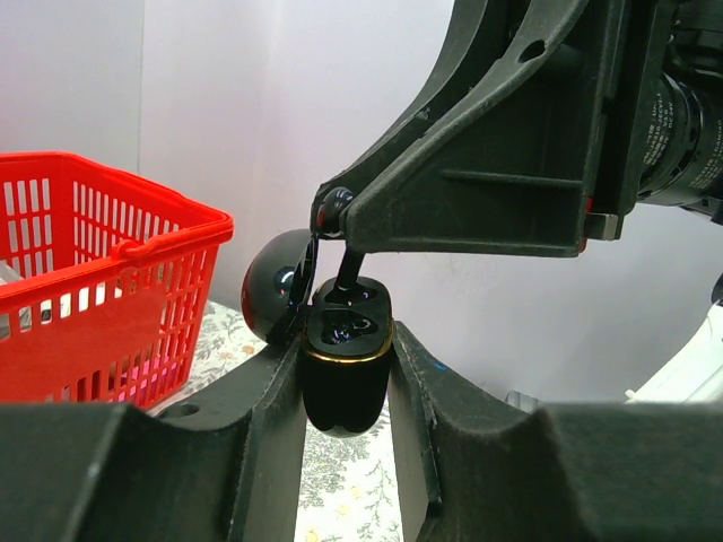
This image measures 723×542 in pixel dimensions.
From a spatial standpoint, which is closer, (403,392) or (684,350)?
(403,392)

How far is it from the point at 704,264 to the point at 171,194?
0.691 metres

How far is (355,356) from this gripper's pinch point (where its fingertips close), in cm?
3.9

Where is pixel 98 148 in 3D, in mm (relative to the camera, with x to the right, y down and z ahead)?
(-416, -208, 719)

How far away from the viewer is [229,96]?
0.706 meters

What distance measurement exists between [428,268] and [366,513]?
0.362 m

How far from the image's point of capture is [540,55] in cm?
13.1

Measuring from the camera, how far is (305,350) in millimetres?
113

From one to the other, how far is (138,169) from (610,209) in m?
0.838

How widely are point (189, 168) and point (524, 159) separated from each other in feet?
2.406

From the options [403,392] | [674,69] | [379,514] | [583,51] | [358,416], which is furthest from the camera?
[379,514]

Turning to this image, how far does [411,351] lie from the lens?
0.111m

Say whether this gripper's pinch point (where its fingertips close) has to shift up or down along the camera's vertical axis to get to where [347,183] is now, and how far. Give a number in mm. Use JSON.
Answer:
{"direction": "up", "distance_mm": 47}

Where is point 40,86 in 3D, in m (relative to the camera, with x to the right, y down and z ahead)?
(-0.429, -0.259, 0.601)

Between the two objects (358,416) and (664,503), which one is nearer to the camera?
(664,503)

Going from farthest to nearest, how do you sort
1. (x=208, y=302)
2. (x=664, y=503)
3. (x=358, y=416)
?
(x=208, y=302), (x=358, y=416), (x=664, y=503)

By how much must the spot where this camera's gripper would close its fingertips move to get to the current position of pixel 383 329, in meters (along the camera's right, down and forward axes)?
(0.010, -0.003, -0.029)

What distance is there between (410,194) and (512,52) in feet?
0.192

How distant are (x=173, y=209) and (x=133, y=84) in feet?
1.156

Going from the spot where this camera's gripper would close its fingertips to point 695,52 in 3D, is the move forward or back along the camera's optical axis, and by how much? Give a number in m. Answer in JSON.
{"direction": "forward", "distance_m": 0.035}

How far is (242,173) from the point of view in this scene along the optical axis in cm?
74.5

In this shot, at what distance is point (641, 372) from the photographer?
2.114 feet

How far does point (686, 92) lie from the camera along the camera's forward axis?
7.13 inches

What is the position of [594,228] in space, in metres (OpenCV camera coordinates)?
(0.083, -0.016, 0.151)

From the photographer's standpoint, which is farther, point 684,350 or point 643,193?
point 684,350

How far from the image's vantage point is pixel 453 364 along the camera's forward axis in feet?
2.415

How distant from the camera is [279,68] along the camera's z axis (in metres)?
0.664
